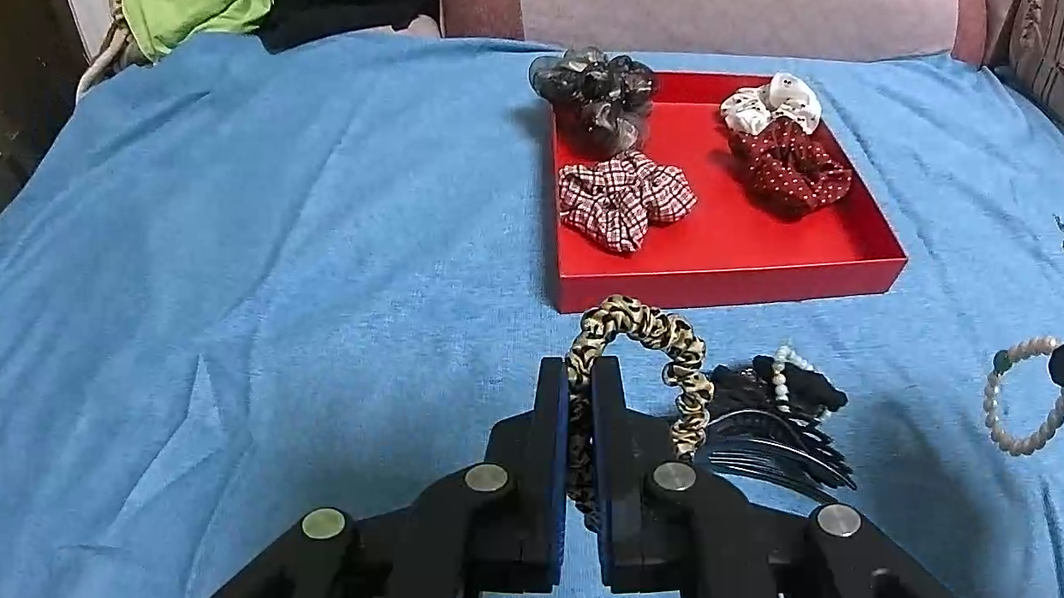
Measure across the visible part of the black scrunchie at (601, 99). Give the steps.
Physical span ≈ 9.5 cm
Opposite edges: (532, 87), (647, 114)
Apparent span = √((647 − 532)² + (114 − 87)²) = 118 px
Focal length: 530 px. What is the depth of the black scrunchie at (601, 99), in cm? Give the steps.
Depth = focal length × physical span / apparent span = 530 × 9.5 / 118 = 42.7 cm
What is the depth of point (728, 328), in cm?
31.0
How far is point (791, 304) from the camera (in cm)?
32.3
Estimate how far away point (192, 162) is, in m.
0.395
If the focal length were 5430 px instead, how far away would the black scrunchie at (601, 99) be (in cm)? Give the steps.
Depth = focal length × physical span / apparent span = 5430 × 9.5 / 118 = 437.2 cm
